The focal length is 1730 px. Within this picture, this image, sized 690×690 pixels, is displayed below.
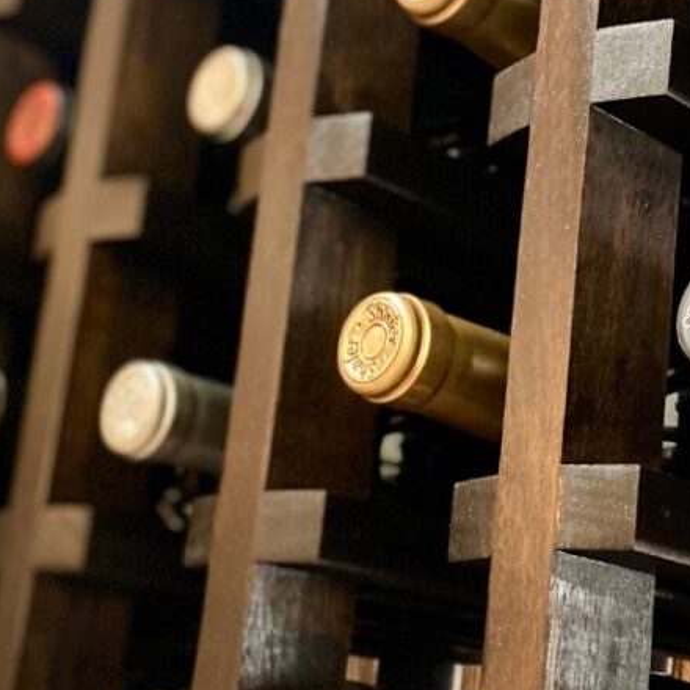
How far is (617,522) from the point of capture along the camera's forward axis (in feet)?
1.59

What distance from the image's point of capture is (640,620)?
0.51 meters

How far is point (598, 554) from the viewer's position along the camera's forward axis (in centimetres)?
50

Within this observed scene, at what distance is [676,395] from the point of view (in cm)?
62

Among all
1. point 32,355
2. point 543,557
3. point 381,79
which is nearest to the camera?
point 543,557

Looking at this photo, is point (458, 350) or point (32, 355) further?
point (32, 355)

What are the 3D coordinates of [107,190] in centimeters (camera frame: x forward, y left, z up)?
(73, 10, 7)

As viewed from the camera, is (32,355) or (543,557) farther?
(32,355)

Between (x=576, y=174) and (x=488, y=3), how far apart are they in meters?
0.10

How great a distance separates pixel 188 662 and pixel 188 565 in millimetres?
194

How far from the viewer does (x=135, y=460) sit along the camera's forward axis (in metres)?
0.71

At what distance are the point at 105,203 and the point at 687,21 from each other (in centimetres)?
27

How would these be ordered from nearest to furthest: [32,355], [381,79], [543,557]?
[543,557] → [381,79] → [32,355]

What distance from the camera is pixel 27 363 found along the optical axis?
930mm

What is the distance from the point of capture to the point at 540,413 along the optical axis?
0.51 metres

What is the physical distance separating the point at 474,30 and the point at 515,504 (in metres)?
0.18

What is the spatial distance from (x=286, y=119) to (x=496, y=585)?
21 cm

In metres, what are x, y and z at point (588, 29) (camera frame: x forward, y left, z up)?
(0.54, -0.08, 0.10)

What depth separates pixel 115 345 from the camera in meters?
0.73

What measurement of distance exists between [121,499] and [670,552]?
0.31 m

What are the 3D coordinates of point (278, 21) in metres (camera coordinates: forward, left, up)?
(0.88, 0.03, 0.16)

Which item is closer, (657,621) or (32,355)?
(657,621)

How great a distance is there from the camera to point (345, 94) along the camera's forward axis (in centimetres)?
64
